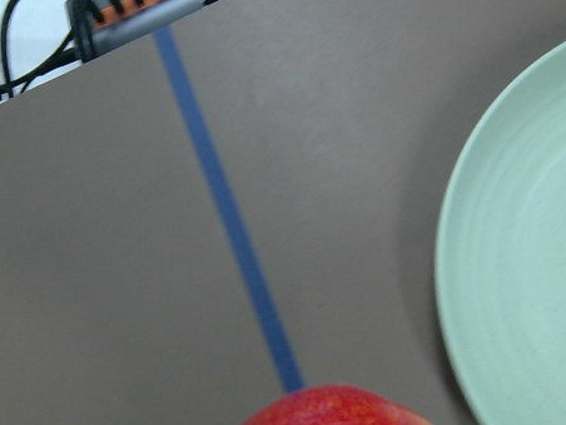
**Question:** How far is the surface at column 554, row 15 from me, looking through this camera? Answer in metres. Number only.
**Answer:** 0.301

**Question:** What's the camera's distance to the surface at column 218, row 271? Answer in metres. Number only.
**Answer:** 0.289

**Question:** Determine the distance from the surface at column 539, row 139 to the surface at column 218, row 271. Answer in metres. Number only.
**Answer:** 0.170

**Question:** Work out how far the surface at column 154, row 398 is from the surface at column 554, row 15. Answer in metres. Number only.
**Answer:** 0.281

